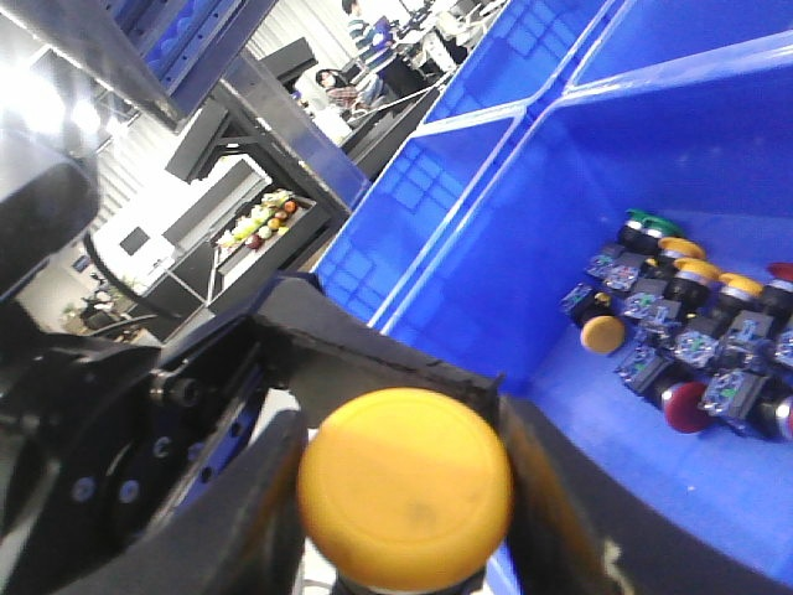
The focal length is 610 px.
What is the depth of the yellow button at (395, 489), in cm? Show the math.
Actual span ≈ 3.4 cm
Endpoints: (297, 489), (511, 489)
Apparent span = 511 − 297 = 214 px
Distance from the camera = focal length × actual span / apparent span = 610 × 3.4 / 214 = 9.7 cm
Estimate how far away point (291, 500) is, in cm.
9.8
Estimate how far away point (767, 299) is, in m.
0.414
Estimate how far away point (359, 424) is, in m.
0.103
